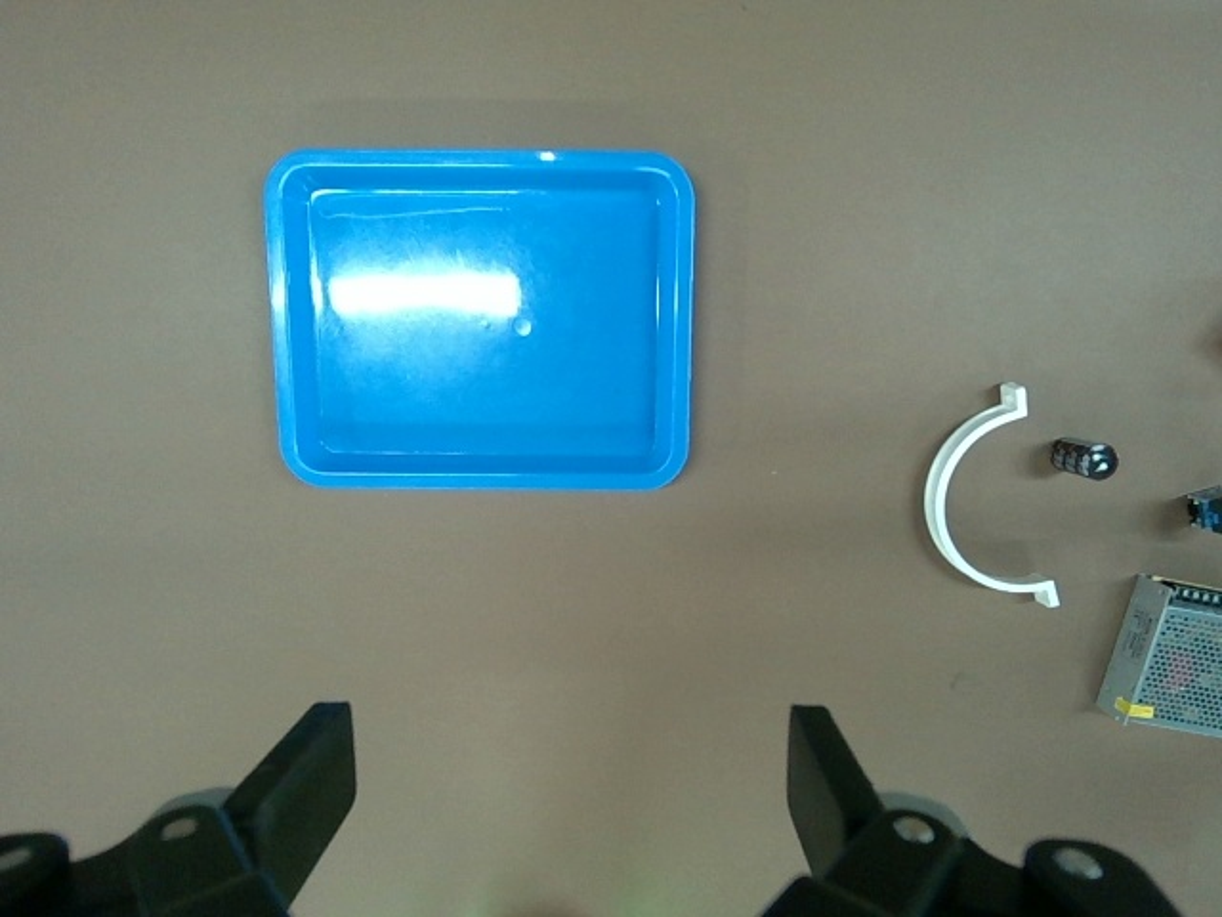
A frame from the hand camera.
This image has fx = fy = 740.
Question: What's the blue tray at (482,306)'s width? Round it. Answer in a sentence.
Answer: The blue tray at (482,306) is roughly 33 cm across.

